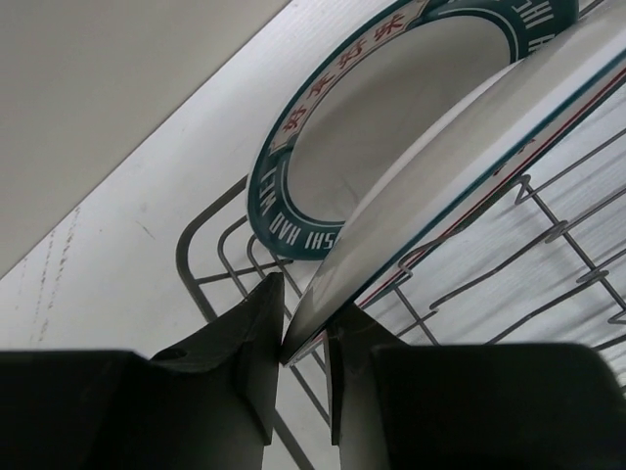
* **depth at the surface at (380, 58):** 14.8 centimetres
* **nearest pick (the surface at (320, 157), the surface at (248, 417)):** The surface at (248, 417)
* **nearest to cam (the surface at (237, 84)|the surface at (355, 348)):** The surface at (355, 348)
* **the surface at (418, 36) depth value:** 14.8 centimetres
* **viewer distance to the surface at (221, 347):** 7.9 centimetres
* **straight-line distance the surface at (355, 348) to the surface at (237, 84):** 29.6 centimetres
